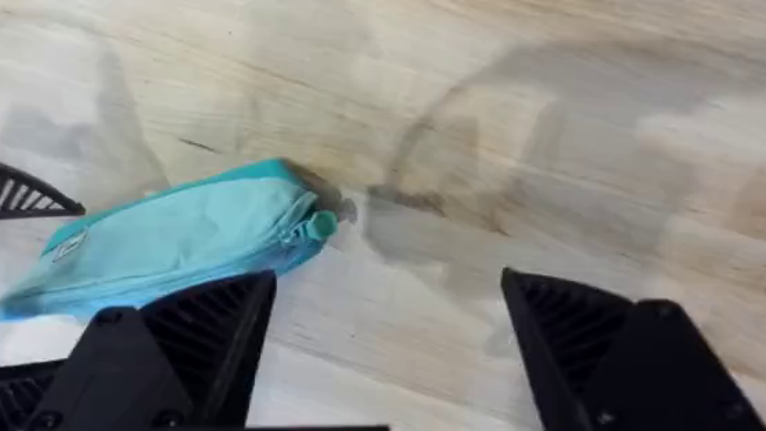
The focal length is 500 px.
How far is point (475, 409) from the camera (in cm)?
38.4
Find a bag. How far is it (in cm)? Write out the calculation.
Location: (233, 225)
Edge pixels: (26, 279), (315, 206)
Apparent size = sqrt((315 - 26)^2 + (279 - 206)^2) = 298 px
True size: about 19.9 cm
Distance from the camera = focal length * true size / apparent size = 500 * 19.9 / 298 = 33.4 cm
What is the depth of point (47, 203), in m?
0.313
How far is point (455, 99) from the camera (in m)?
0.337
